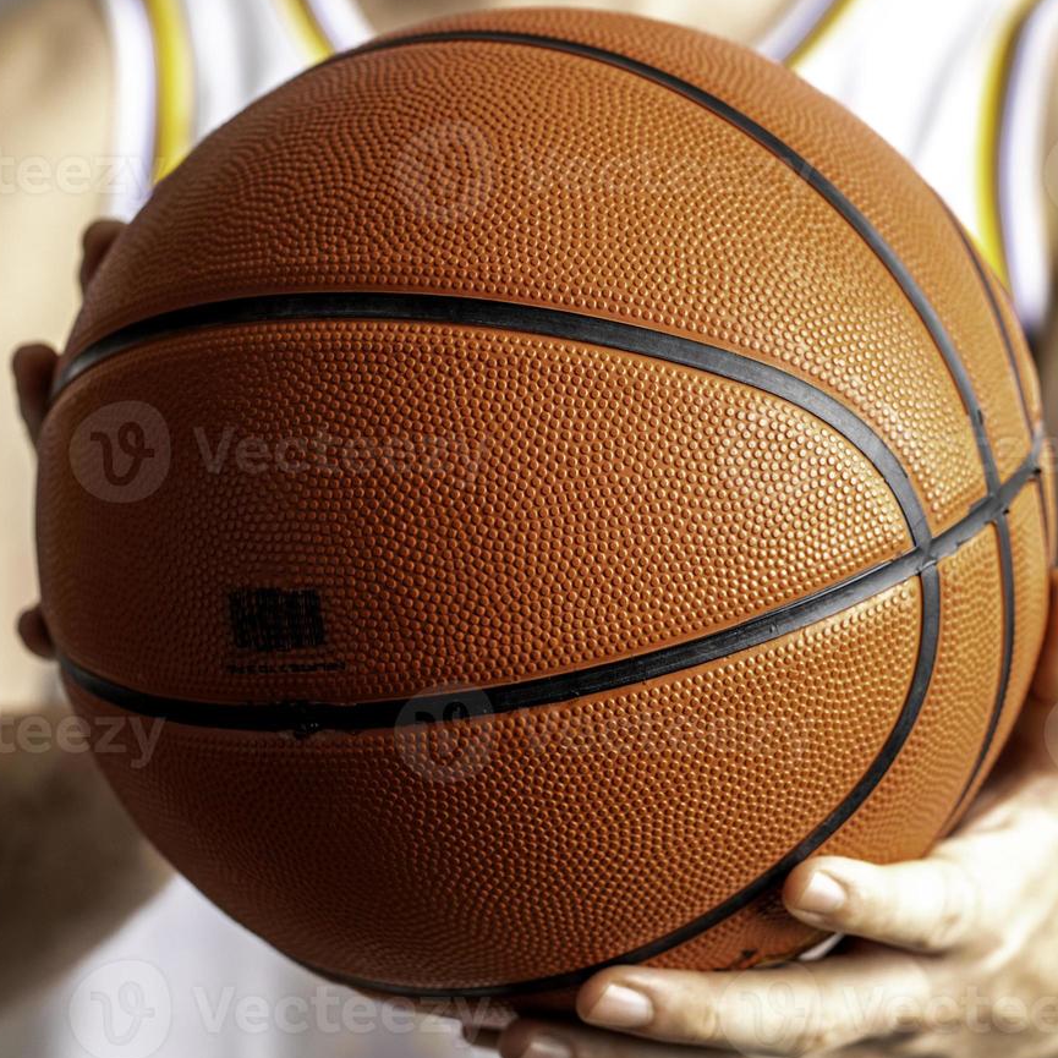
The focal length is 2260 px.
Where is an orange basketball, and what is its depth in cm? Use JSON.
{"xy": [541, 506], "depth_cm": 51.5}
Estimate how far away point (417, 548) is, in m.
0.517
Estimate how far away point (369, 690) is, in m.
0.523
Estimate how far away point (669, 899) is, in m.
0.541
